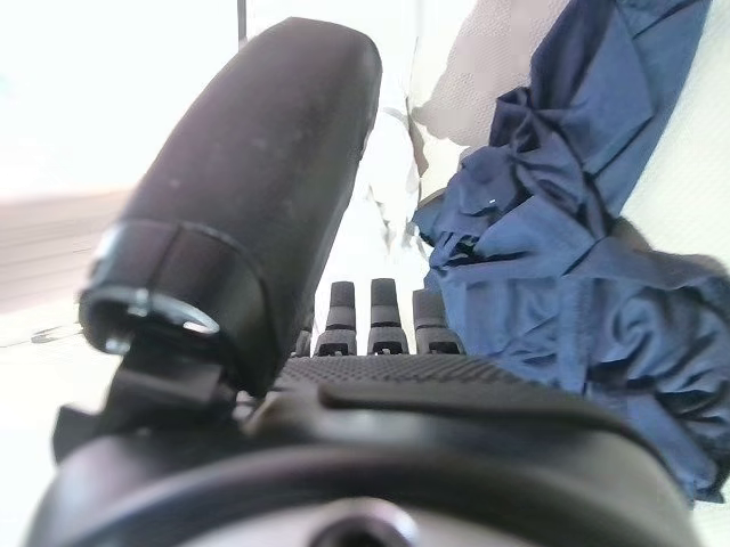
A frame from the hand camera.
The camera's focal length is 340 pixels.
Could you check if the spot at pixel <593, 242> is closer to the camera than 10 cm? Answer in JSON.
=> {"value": false}
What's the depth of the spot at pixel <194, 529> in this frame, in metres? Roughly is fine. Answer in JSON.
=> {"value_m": 0.04}
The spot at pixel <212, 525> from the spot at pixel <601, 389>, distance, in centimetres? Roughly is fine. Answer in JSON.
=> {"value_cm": 32}
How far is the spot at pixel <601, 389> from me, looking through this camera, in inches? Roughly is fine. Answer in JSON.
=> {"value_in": 10}
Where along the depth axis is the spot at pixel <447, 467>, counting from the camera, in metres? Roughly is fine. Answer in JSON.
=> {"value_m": 0.04}
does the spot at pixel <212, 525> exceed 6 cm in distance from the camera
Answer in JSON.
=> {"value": false}
